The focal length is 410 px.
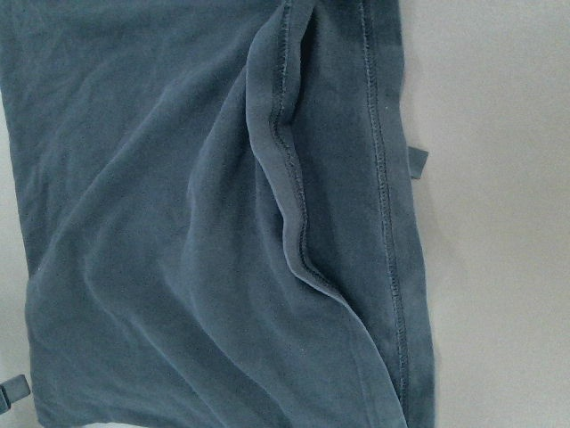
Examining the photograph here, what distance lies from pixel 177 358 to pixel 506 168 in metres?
0.261

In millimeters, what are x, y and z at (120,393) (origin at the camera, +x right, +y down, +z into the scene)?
(-144, 158, 358)

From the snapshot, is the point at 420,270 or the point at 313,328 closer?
the point at 420,270

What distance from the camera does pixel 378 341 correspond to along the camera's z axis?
10.12 inches

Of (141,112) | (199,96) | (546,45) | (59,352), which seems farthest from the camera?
(59,352)

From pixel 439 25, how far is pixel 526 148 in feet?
0.266

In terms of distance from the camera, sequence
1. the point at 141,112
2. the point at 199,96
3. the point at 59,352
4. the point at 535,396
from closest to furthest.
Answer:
1. the point at 535,396
2. the point at 199,96
3. the point at 141,112
4. the point at 59,352

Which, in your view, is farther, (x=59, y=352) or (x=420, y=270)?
(x=59, y=352)

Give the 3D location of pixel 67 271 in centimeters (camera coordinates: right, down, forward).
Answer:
(-19.0, 5.1, 35.7)

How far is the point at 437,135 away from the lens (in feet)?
0.765

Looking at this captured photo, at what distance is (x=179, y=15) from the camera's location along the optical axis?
0.285 metres

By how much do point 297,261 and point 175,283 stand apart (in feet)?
0.340

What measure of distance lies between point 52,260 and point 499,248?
352mm

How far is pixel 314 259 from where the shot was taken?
27.0 cm

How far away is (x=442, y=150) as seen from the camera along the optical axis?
0.234m

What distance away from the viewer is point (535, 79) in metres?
0.210

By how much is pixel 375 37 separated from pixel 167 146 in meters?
0.160

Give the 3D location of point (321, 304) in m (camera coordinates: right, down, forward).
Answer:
(0.023, 0.060, 0.268)

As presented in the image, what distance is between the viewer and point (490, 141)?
223 mm

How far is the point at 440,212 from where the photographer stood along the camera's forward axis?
239mm

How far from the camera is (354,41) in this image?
0.242 metres

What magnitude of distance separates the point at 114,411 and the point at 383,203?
1.004 feet

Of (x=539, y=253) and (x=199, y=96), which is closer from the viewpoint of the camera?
(x=539, y=253)
